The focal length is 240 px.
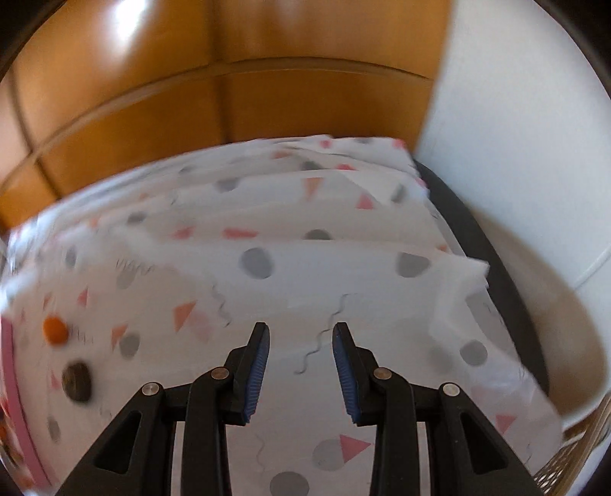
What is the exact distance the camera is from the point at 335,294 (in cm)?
20.5

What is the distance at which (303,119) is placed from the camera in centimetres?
32.8

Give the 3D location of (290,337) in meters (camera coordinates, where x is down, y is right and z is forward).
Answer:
(0.061, -0.008, 0.196)

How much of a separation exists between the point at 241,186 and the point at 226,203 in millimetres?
27

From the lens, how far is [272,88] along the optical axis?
27.2 cm

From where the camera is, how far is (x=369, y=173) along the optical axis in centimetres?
28.3

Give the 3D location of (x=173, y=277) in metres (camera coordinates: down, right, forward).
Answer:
(0.012, -0.136, 0.226)

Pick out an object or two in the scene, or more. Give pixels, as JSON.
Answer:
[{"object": "dark fruit", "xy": [77, 382]}]

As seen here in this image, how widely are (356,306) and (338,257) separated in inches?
1.90

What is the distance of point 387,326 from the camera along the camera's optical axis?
0.663ft

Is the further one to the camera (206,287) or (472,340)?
(206,287)

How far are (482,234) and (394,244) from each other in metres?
0.236

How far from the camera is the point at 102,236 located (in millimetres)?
236

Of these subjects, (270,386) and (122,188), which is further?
(122,188)

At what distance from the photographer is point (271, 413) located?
16.0 cm

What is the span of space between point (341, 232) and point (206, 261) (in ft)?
0.491

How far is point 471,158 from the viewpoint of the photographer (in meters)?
0.299
